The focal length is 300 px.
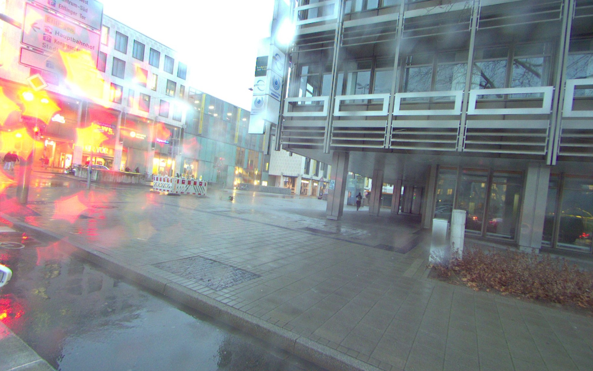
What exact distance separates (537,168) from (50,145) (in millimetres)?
58891

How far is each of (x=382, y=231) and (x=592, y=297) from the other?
6.98 meters

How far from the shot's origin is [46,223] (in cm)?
694

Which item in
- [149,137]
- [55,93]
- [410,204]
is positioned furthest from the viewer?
[149,137]

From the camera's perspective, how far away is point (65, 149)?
49.4 m

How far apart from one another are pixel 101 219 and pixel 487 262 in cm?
970

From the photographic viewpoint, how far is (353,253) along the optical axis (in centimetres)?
726

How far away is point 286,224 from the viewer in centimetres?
1123

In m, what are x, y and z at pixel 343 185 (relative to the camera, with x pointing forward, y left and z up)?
(14.17, -2.12, 0.39)

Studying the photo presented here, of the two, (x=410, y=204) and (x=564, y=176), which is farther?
(x=410, y=204)

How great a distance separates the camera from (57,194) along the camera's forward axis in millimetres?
12839

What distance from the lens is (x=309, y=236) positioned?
902 cm

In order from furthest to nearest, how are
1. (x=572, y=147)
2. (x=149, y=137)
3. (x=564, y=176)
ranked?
(x=149, y=137), (x=564, y=176), (x=572, y=147)

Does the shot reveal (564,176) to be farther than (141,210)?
Yes

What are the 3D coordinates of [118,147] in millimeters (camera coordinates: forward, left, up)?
(44590, 26291, 6591)

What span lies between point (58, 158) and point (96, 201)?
48829mm

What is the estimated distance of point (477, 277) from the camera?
5892mm

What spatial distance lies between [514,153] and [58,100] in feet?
167

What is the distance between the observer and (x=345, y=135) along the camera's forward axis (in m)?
13.6

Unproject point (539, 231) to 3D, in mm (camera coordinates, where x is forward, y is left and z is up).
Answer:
(10559, -8356, -1258)

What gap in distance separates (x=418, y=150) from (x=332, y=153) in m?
4.25

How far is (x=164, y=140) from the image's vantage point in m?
50.9

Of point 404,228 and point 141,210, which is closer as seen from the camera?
point 141,210
